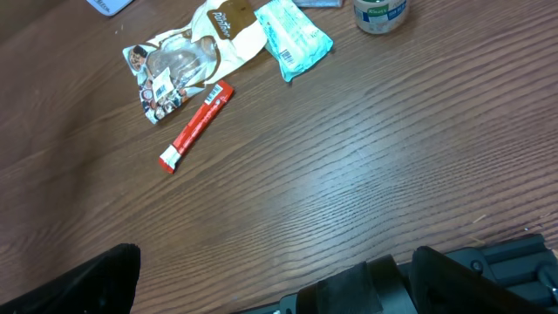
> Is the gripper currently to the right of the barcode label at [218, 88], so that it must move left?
yes
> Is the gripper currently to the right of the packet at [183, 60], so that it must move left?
yes
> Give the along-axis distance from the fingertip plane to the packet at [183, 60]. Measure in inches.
15.4
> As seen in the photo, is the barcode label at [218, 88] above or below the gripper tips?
above
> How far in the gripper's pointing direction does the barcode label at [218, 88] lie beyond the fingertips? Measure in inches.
14.0
